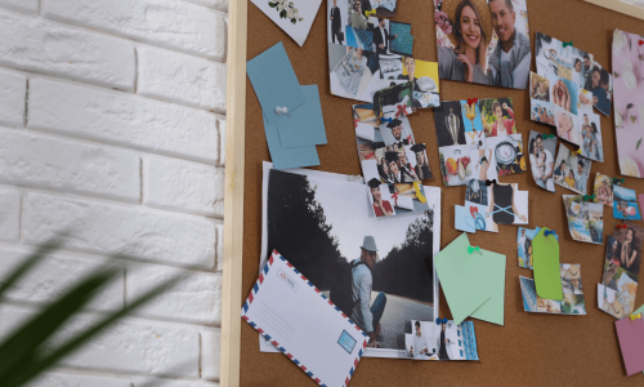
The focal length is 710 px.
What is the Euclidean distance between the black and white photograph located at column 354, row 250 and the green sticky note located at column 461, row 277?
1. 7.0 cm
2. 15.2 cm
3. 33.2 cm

2.

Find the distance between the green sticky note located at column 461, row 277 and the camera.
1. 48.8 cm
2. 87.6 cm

2.

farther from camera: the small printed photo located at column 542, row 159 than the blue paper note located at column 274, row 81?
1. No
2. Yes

2.

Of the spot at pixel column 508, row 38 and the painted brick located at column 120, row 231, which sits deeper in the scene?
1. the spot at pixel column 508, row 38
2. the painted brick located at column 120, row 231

1.

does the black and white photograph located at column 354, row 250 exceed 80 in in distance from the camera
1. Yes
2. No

2.

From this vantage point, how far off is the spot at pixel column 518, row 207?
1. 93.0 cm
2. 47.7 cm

1.

